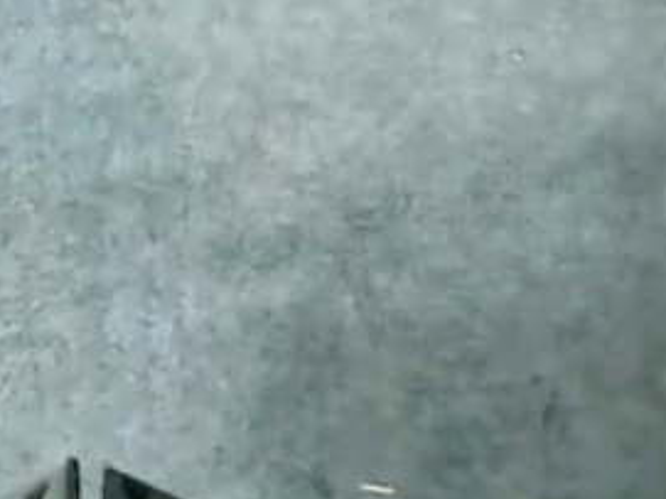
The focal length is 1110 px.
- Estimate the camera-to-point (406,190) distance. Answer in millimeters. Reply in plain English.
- Point (406,190) has a depth from the camera of 165 millimetres.
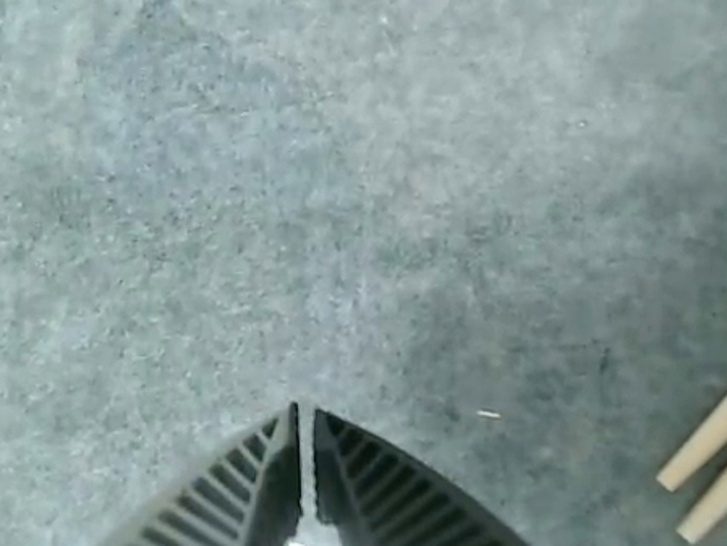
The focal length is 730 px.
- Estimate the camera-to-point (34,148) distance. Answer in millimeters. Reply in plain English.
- Point (34,148) has a depth from the camera of 194 millimetres.
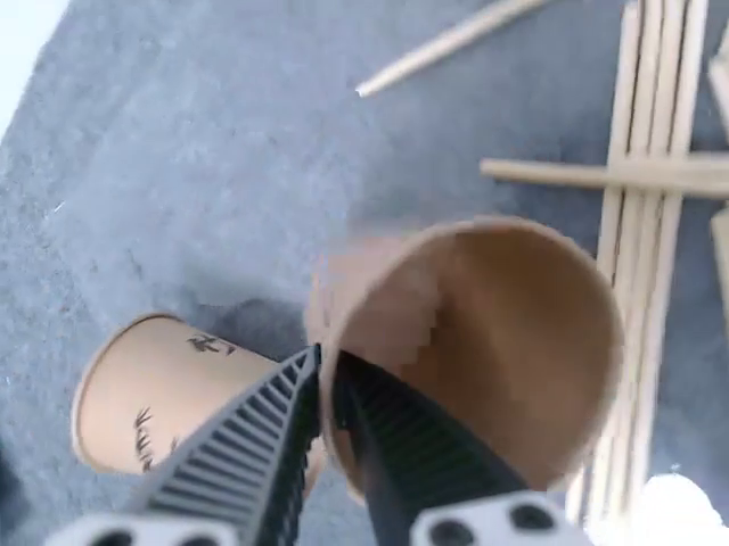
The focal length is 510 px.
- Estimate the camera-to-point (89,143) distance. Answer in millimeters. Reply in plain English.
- Point (89,143) has a depth from the camera of 300 millimetres.
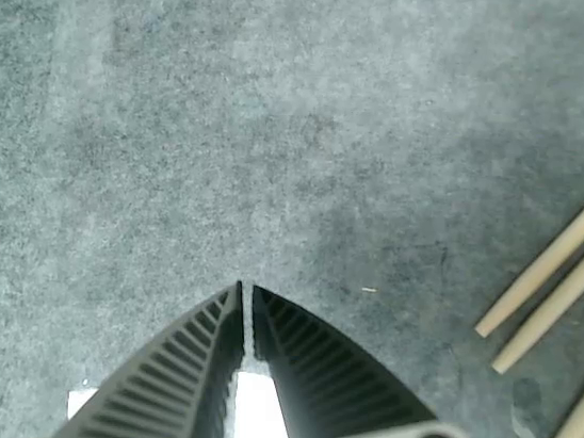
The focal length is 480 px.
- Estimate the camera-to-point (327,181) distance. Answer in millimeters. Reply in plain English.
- Point (327,181) has a depth from the camera of 166 millimetres.
